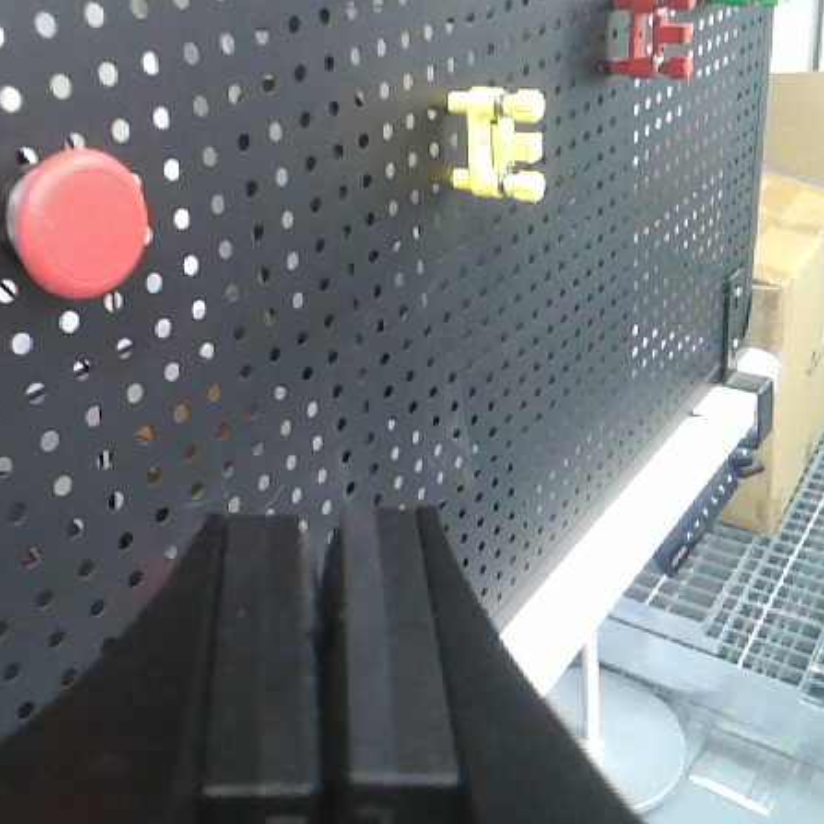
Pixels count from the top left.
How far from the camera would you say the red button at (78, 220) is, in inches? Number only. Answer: 9.2
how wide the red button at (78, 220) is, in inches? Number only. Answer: 1.5
